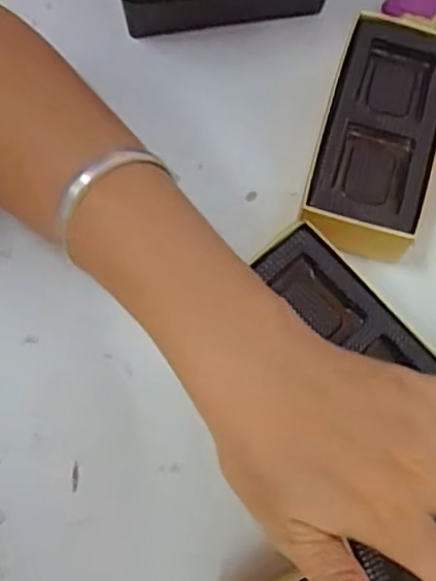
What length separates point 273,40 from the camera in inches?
14.53

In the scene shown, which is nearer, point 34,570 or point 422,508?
point 422,508

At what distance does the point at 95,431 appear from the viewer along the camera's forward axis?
28.6cm

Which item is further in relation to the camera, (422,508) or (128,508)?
(128,508)

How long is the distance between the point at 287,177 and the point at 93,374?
0.461 ft

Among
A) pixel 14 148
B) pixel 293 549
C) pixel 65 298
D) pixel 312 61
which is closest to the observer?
pixel 293 549

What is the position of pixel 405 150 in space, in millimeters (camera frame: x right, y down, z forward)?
(91, -66, 315)

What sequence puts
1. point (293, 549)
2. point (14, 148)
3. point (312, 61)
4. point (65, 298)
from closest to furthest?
point (293, 549)
point (14, 148)
point (65, 298)
point (312, 61)

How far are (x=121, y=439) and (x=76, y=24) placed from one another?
233 millimetres

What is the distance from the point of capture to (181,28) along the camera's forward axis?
35.8 centimetres

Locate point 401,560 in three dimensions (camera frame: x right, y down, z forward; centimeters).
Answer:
(6.5, 9.7, 21.5)

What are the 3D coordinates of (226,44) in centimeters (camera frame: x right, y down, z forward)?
(0.5, -13.4, 36.7)

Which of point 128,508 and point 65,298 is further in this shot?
point 65,298

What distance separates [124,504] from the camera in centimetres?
27.5

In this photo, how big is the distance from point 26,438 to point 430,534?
7.00 inches

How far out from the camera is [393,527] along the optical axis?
21.5 cm

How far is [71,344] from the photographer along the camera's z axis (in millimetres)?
301

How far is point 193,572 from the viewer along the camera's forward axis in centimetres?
26.5

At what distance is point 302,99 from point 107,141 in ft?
0.43

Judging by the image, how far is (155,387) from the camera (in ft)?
0.96

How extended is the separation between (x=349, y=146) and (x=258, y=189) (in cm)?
5.0

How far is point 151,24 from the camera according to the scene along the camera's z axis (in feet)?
1.15

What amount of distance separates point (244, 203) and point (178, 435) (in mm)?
125
